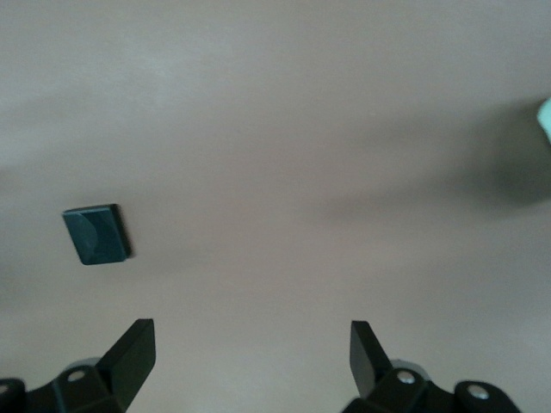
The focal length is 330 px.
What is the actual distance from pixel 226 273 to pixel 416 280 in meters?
0.27

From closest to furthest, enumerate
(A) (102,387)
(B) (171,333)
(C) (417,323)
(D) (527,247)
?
(A) (102,387) < (D) (527,247) < (C) (417,323) < (B) (171,333)

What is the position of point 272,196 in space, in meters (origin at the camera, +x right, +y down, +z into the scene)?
(-0.007, -0.015, 0.438)

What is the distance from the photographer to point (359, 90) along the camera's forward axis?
15.19 inches

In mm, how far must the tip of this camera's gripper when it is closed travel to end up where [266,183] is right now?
284

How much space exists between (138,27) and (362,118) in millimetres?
282

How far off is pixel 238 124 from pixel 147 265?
249 mm

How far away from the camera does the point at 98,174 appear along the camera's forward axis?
1.464 feet

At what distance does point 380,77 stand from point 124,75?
30.3 cm

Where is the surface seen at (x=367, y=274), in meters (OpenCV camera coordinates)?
(0.125, 0.093, 0.467)

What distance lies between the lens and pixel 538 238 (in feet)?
1.41

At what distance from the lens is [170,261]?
0.48 meters

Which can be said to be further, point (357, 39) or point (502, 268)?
point (502, 268)

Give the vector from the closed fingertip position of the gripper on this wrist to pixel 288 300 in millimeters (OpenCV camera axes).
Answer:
(27, 77, 327)

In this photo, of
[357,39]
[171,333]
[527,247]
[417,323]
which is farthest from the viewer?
[171,333]

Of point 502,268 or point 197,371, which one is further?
point 197,371

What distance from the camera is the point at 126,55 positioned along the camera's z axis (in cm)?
39.2

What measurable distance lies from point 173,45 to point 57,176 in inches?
9.53

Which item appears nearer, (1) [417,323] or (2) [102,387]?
(2) [102,387]

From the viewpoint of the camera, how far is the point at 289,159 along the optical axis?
1.377 ft

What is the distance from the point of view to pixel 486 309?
18.54 inches

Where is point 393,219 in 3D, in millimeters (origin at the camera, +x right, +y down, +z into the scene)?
(152, 16, 437)

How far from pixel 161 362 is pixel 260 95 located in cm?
45.8

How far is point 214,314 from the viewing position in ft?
1.67

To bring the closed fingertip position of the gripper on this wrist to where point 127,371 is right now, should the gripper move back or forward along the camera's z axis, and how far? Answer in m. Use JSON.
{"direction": "back", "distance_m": 0.041}

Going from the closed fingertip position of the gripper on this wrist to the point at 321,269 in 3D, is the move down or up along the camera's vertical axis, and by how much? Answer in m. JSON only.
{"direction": "down", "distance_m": 0.027}

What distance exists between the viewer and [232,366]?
54.4 cm
